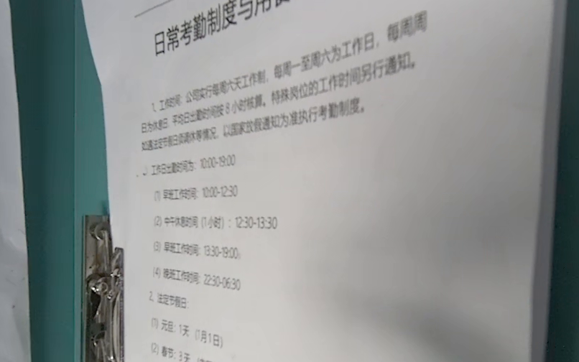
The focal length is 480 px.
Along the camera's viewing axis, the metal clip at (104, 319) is 0.232 m out.
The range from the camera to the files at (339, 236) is 0.123 m.
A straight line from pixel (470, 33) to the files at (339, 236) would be 0.054 m long.
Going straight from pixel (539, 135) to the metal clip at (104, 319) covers 0.205 m.
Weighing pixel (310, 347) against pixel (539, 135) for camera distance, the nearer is pixel (539, 135).
